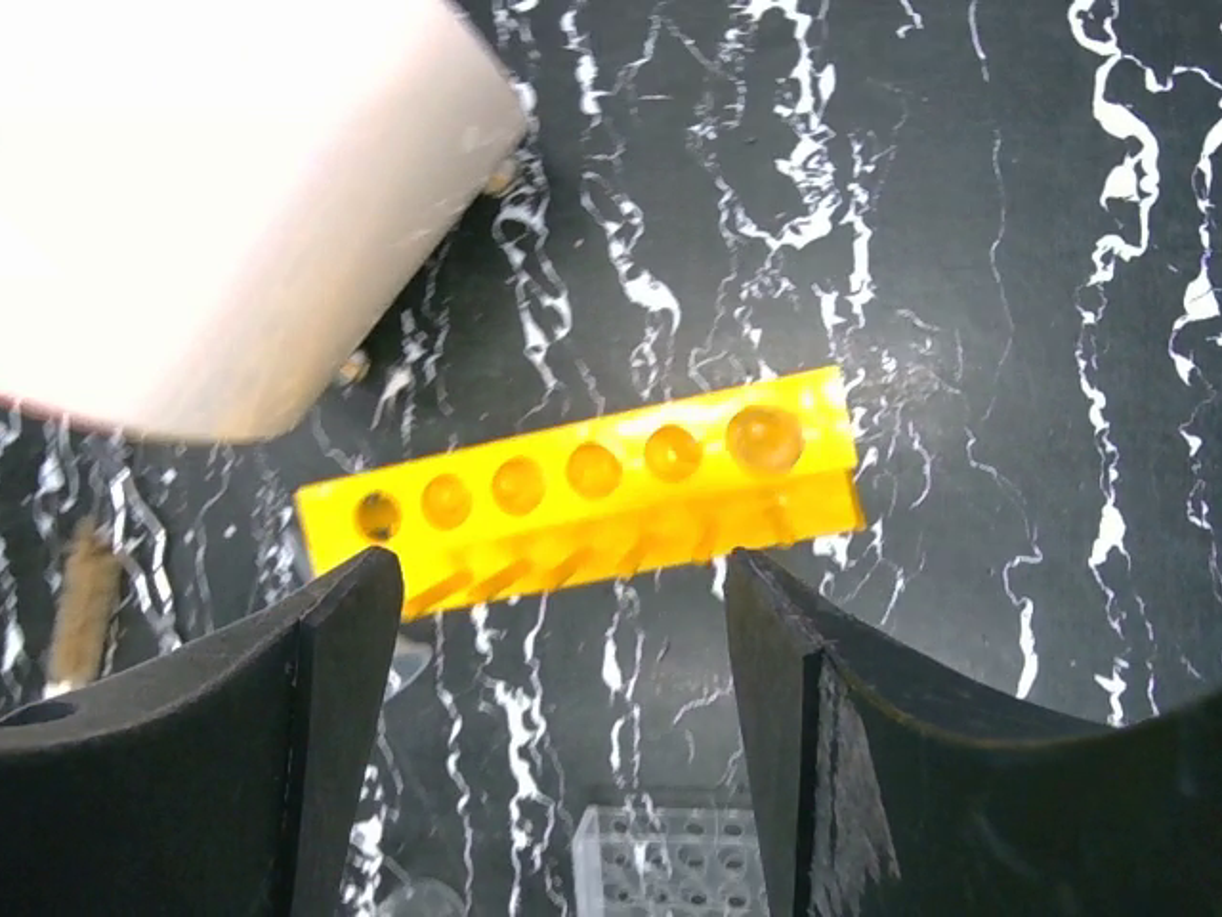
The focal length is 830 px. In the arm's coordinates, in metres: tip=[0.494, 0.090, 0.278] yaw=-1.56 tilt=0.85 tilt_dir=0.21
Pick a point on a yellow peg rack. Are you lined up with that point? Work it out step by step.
Yellow peg rack: at (608, 497)
Where the gripper would land, going straight down: (676, 491)
Offset right in the image ≈ -0.026 m
Offset up in the image ≈ -0.003 m
Image right, in the arm's axes = (cos(yaw), sin(yaw)) = (cos(-1.56), sin(-1.56)) = (0.011, -1.000)
Image up, in the arm's axes = (-sin(yaw), cos(yaw)) = (1.000, 0.011)
Move = offset right × image right + offset up × image up = -0.026 × (0.011, -1.000) + (-0.003) × (1.000, 0.011) = (-0.003, 0.026) m
Target = tip + move = (0.494, 0.090) + (-0.003, 0.026) = (0.491, 0.116) m
Length of the move = √((-0.003)² + 0.026²) = 0.026 m
Lined up (within 0.02 m)? 0.026 ≥ 0.02, so no
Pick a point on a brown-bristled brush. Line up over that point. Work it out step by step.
Brown-bristled brush: at (90, 581)
Where the gripper would land, going straight down: (676, 491)
Offset right in the image ≈ -0.340 m
Offset up in the image ≈ -0.060 m
Image right, in the arm's axes = (cos(yaw), sin(yaw)) = (cos(-1.56), sin(-1.56)) = (0.011, -1.000)
Image up, in the arm's axes = (-sin(yaw), cos(yaw)) = (1.000, 0.011)
Move = offset right × image right + offset up × image up = -0.340 × (0.011, -1.000) + (-0.060) × (1.000, 0.011) = (-0.064, 0.339) m
Target = tip + move = (0.494, 0.090) + (-0.064, 0.339) = (0.430, 0.429) m
Length of the move = √((-0.064)² + 0.339²) = 0.345 m
Lined up already (within 0.02 m)? 0.345 ≥ 0.02, so no
